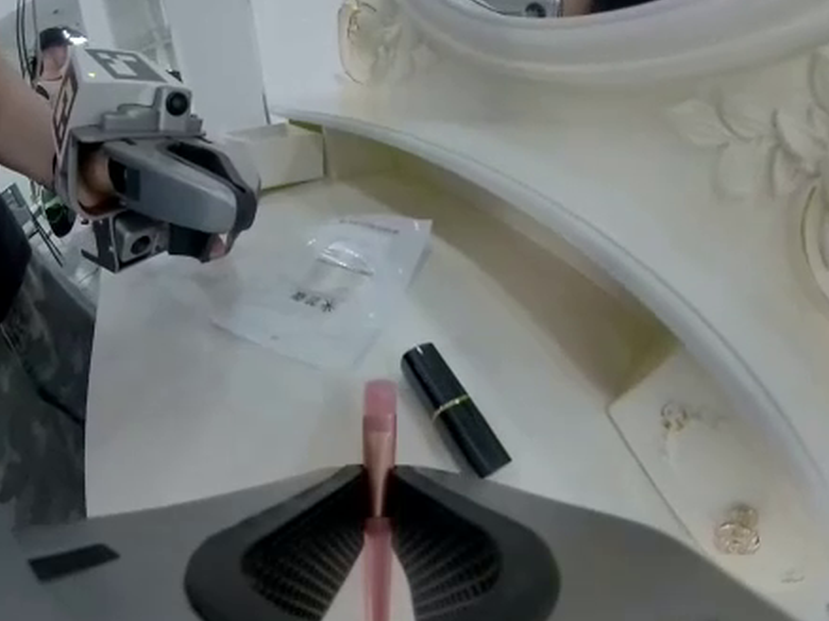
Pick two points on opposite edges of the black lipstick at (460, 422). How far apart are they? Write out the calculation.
Real size ~ 7.4 cm
Opposite edges: (411, 348), (494, 472)
Size in the image = sqrt((494 - 411)**2 + (472 - 348)**2) = 149 px
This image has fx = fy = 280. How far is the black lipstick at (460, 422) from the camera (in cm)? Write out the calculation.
Distance = focal length * real size / size in the image = 280 * 7.4 / 149 = 13.9 cm
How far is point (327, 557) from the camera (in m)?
0.072
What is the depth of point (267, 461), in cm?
13.5
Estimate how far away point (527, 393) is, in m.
0.155
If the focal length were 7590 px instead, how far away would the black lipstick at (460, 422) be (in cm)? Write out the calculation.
Distance = focal length * real size / size in the image = 7590 * 7.4 / 149 = 377.0 cm
